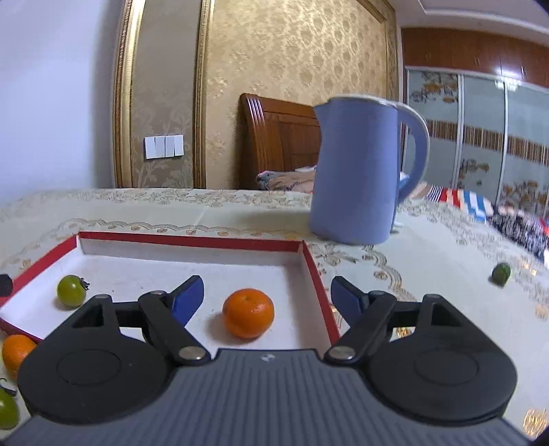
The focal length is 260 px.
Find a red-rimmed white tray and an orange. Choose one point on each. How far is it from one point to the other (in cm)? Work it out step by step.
Red-rimmed white tray: at (120, 265), depth ≈ 29.1 cm
Orange: at (248, 310), depth ≈ 19.4 cm
Offset in the image plane ≈ 17.6 cm
Depth offset = 29.1 - 19.4 = 9.7 cm
Distance = √(offset in the image plane² + depth offset²) = √(17.6² + 9.7²) = 20.1 cm
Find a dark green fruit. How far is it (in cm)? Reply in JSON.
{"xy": [71, 287], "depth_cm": 19.6}
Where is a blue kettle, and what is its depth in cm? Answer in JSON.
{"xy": [357, 194], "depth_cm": 37.5}
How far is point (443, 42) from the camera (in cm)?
223.4
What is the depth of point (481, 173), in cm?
239.5
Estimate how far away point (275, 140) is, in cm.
131.4
